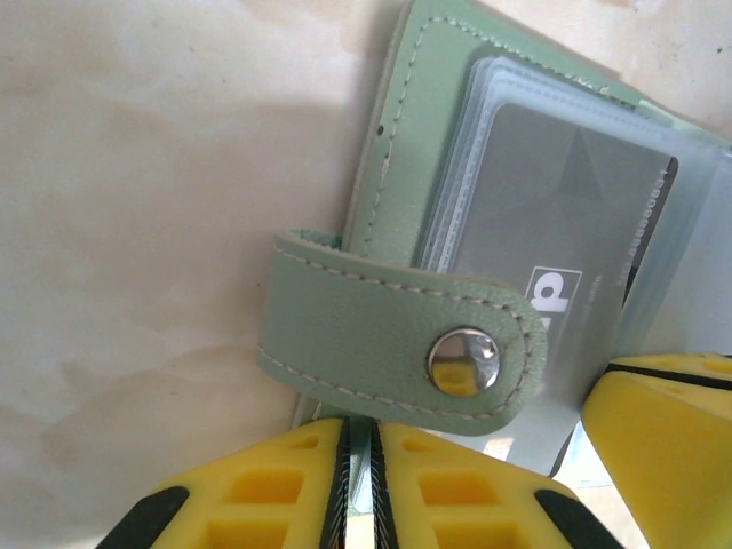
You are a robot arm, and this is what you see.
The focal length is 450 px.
What is the real-world size of the strap at its longest? No need to be exact. Approx. 4 cm.
The strap width? No need to be exact. Approx. 2 cm.
I want to know how far the strap is from the camera. No need to be exact. Approx. 6 cm.
